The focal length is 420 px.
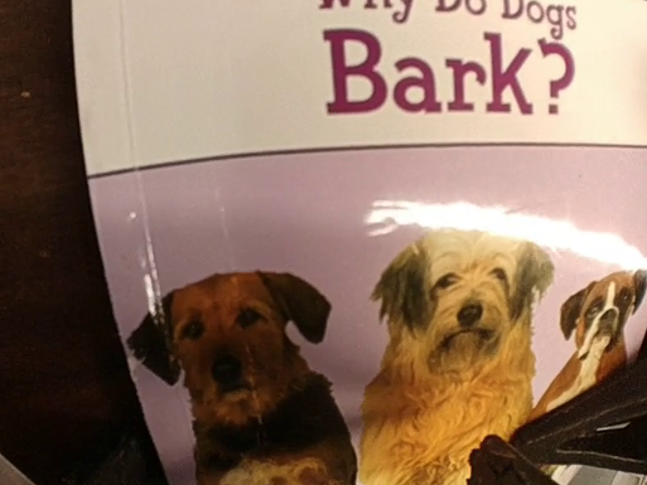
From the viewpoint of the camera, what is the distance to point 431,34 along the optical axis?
0.07 meters

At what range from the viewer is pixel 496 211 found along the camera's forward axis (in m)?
0.09

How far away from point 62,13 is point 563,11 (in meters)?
0.11

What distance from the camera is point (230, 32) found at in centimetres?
6.6

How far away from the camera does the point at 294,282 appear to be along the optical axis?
0.274 ft

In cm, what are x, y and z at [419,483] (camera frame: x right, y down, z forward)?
(3.0, 7.5, 11.6)

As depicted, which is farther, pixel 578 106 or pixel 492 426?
pixel 492 426

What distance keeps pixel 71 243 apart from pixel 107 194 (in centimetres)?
1.9

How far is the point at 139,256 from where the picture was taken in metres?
0.07

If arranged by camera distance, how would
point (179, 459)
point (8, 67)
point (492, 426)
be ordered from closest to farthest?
point (8, 67) → point (179, 459) → point (492, 426)

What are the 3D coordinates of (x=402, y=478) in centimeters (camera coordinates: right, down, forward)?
(2.4, 7.0, 11.3)

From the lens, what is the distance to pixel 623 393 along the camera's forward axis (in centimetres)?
10.8

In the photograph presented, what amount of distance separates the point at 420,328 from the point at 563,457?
91 millimetres

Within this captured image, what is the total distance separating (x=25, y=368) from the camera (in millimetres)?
75

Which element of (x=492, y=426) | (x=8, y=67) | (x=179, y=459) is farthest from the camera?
(x=492, y=426)

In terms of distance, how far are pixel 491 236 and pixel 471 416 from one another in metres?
0.06

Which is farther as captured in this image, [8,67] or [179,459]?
[179,459]

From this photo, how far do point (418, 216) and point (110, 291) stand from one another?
63 mm

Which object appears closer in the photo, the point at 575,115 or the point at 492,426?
the point at 575,115

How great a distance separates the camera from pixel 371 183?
3.15 inches

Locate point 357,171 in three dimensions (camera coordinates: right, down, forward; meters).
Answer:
(0.006, -0.013, 0.079)

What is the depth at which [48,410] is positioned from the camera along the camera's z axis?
78mm
